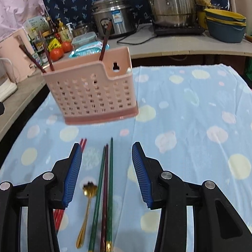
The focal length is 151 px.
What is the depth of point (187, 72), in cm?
41.9
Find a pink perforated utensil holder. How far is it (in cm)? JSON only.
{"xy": [94, 90], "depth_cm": 30.1}
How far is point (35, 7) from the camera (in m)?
0.910
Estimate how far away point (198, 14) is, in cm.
64.3
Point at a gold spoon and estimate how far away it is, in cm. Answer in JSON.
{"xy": [88, 204], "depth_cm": 21.3}
